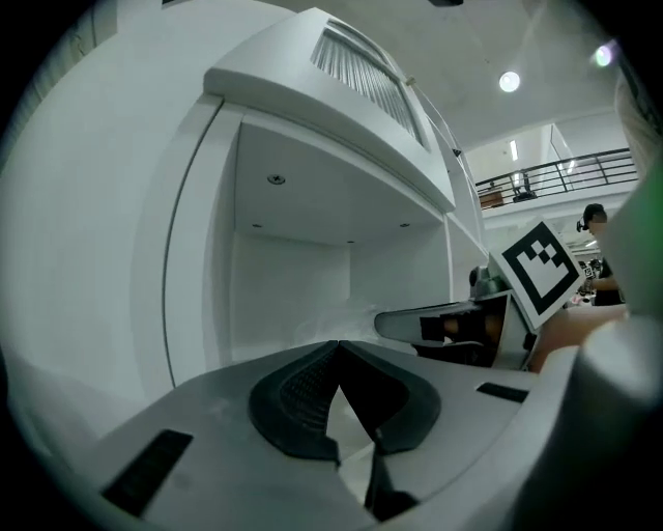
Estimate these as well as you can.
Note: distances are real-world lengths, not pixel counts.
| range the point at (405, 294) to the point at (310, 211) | 196 millimeters |
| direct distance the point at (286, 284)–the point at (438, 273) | 262 millimeters |
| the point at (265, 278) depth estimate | 274 millimeters |
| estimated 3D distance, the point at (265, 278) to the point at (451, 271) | 303 millimeters |
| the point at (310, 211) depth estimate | 182 millimeters |
